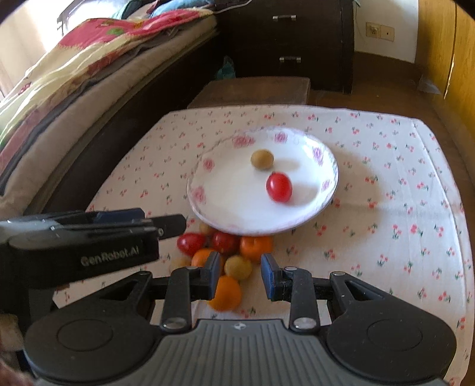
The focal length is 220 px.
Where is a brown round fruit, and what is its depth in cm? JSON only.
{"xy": [262, 159], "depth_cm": 28.2}
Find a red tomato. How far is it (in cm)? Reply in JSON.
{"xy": [278, 188], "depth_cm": 24.3}
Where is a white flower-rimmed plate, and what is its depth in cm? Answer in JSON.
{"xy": [237, 217], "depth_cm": 25.7}
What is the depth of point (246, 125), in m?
0.387
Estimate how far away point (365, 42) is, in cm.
82.9
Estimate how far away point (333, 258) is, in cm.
21.1
